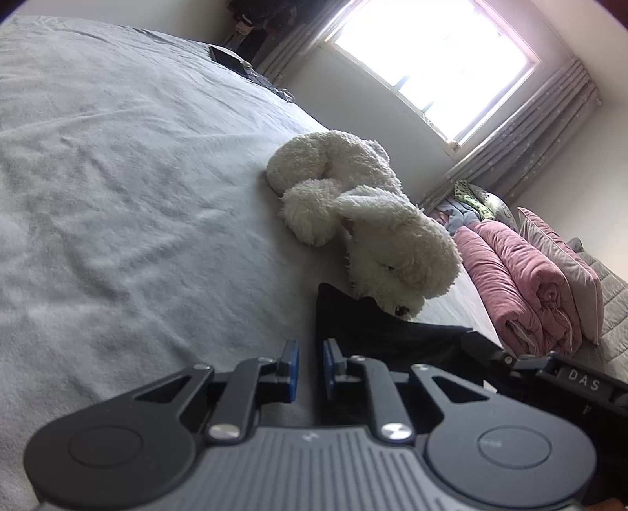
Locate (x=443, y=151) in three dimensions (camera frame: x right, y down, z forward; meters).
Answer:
(1.063, -0.987, 1.999)

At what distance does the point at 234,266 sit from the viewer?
198mm

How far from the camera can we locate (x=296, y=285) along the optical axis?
23.3 cm

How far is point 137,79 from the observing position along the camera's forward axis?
0.30m

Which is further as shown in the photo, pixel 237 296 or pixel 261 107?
pixel 261 107

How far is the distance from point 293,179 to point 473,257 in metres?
0.97

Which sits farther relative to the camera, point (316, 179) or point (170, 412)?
point (316, 179)

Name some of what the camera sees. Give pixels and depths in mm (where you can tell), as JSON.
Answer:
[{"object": "black garment", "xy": [376, 334]}, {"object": "rolled pink quilt", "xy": [522, 275], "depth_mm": 781}, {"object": "grey bed sheet", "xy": [117, 188], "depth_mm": 164}, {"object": "white plush dog", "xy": [373, 224], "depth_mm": 257}]

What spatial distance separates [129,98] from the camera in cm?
25.5

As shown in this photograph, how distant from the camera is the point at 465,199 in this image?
1.77 meters

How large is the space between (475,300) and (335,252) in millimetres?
698

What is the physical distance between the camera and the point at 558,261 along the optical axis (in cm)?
79.4

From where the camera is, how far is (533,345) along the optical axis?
0.77 metres

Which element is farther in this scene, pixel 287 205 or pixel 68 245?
pixel 287 205

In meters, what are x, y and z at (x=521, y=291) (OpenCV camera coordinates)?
(0.695, 0.048, 0.779)

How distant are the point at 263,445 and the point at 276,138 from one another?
536 mm

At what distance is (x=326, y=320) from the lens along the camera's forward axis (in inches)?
8.20

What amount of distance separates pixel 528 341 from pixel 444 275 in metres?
0.80
